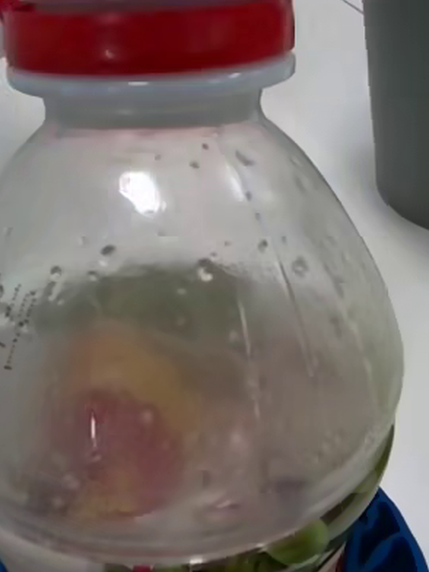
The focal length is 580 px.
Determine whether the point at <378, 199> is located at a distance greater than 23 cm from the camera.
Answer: yes
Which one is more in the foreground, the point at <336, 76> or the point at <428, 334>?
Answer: the point at <428, 334>
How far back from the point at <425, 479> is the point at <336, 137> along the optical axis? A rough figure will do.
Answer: 23 cm
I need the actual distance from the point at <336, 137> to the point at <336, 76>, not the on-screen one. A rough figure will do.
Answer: 11 cm
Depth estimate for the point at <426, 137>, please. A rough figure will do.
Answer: 43 cm
